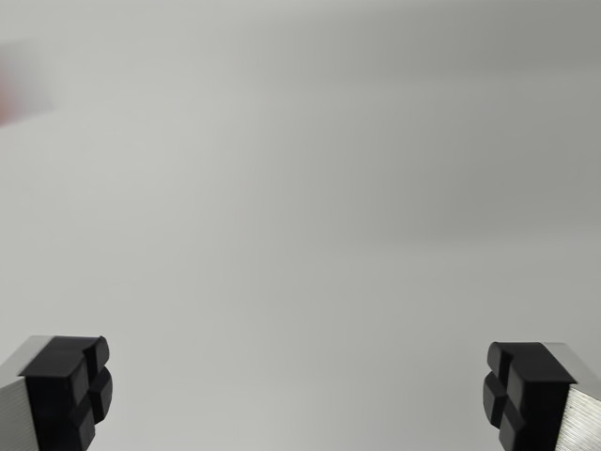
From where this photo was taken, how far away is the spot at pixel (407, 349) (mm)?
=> 462 mm
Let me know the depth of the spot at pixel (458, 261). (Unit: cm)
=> 43.2 cm
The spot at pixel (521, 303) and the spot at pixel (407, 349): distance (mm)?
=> 115 mm
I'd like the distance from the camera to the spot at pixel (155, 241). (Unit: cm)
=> 42.6 cm
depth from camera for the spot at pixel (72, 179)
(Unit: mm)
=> 408 mm
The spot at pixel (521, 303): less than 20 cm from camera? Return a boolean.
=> False
